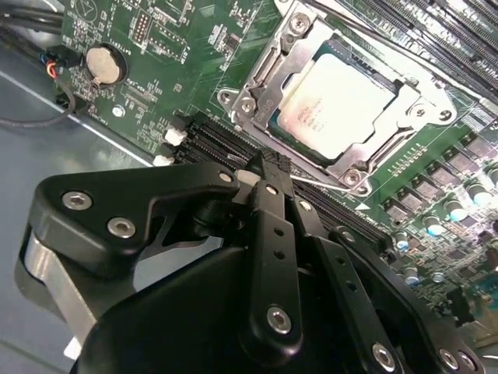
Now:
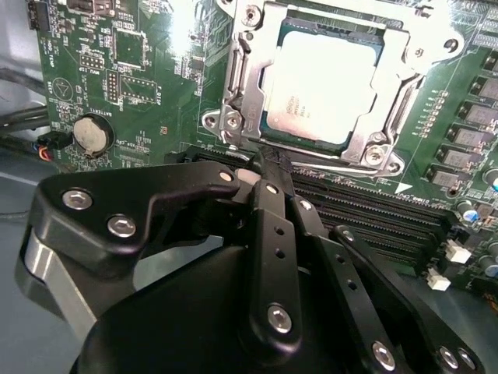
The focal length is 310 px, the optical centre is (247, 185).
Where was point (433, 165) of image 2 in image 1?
[392, 198]
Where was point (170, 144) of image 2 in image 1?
[179, 102]
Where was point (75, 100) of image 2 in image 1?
[96, 25]
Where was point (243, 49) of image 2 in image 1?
[280, 49]
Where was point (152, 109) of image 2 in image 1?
[174, 65]
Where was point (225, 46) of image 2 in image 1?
[264, 37]
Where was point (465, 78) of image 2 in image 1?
[444, 143]
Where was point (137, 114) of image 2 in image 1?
[157, 63]
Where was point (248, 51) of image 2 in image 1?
[285, 52]
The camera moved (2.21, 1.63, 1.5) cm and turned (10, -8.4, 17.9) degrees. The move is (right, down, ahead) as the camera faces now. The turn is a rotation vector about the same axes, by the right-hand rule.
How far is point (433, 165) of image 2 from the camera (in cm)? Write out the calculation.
Match in image 1: (392, 198)
Lens distortion: small
Without the rotation = (392, 198) rotated by (-10, 8.4, -17.9) degrees = (459, 198)
Shift in y = 198 − 165 = 33 px
Pixels from centre = 198 − 185 = 13 px
Depth = (focal length × move down − pixels from centre × move ahead) / shift = (310 × 1.63 − 13 × 1.5) / 33 = (505.3 − 19.5) / 33 = 485.8 / 33 = 14.7 cm
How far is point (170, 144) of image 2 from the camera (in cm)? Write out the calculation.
Match in image 1: (179, 102)
Lens distortion: small
Without the rotation = (179, 102) rotated by (-10, 8.4, -17.9) degrees = (213, 175)
Shift in x = 213 − 170 = 43 px
Pixels from centre = 213 − 247 = -34 px
Depth = (focal length × move right − pixels from centre × move ahead) / shift = (310 × 2.21 − (-34) × 1.5) / 43 = (685.1 − (-51)) / 43 = 736.1 / 43 = 17.1 cm
